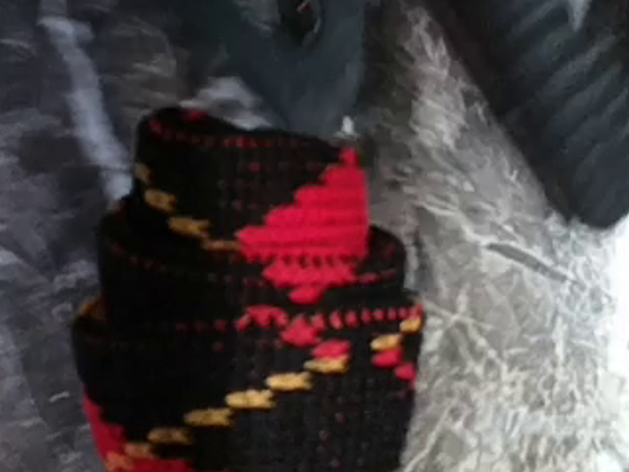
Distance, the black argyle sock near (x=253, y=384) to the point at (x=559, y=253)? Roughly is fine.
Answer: 8 cm
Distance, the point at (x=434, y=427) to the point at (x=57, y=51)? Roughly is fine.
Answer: 11 cm
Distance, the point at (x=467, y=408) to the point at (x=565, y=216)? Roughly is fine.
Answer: 4 cm
